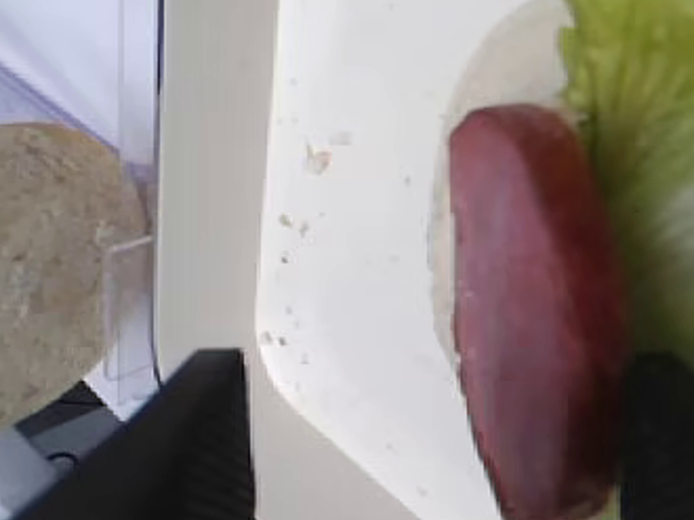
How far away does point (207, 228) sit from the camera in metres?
0.247

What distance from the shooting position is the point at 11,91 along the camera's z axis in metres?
0.338

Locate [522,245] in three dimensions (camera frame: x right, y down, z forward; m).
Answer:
(0.021, -0.002, 0.121)

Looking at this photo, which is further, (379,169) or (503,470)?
(379,169)

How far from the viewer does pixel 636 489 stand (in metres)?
0.112

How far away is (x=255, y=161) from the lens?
0.799 ft

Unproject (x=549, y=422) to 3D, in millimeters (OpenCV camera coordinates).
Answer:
(24, 19, 122)

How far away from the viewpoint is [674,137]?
0.391ft

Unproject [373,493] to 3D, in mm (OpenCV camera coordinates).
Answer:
(6, 54, 246)

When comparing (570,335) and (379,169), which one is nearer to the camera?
(570,335)

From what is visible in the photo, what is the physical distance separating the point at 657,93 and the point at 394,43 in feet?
0.284

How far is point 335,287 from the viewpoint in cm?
23.8

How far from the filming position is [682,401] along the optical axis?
0.101m

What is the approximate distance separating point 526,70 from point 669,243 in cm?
4.5

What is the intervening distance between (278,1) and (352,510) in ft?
0.383

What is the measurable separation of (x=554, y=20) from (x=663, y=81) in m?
0.036

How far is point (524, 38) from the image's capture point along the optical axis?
15.8 cm

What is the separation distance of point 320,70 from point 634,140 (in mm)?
108

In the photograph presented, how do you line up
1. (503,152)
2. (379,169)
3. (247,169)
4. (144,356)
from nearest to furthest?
(503,152) < (379,169) < (247,169) < (144,356)

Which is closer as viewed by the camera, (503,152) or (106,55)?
(503,152)

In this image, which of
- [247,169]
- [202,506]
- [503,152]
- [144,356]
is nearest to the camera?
[202,506]

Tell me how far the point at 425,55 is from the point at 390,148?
0.024m

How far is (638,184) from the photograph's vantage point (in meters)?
0.123
